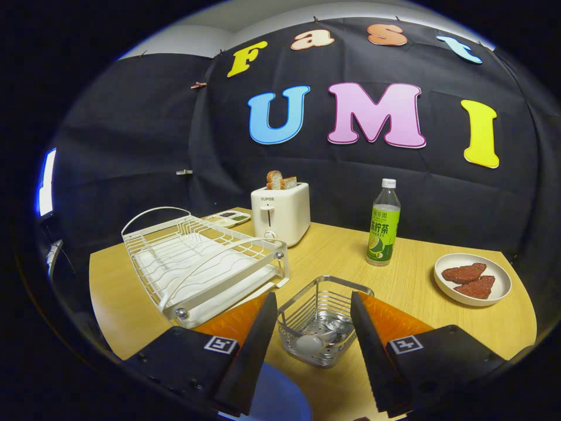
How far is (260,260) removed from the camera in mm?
287

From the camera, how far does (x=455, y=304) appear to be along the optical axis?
17.4cm

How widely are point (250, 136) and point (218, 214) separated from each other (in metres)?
0.423

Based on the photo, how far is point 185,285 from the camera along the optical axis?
0.306 m

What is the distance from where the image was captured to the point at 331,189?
0.674 metres

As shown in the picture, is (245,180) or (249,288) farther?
(245,180)

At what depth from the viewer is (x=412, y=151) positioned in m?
0.486

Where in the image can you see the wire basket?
(323,318)

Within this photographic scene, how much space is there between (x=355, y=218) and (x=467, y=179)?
17.89 inches

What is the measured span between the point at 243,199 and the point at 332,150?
512mm

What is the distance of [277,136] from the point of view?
747 mm

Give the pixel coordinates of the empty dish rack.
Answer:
[203,264]

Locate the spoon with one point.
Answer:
(314, 342)

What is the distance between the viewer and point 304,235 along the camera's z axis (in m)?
0.583

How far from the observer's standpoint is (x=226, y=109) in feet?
2.911

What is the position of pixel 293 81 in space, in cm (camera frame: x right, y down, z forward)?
(1.8, -64.1, 64.9)

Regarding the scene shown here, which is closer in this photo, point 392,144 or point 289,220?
point 289,220

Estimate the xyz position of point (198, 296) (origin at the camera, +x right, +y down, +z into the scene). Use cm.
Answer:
(-10.4, 11.3, 19.3)

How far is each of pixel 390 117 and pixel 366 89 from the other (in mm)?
161

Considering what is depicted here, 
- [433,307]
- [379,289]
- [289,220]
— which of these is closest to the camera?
[433,307]
